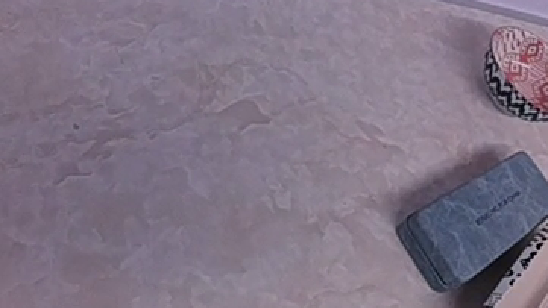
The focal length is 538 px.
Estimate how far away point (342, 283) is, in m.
0.380
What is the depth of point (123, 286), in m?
0.318
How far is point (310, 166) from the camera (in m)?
0.426
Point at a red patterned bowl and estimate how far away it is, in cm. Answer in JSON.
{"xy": [532, 73], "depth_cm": 58.3}
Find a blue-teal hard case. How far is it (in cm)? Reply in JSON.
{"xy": [480, 221], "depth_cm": 41.7}
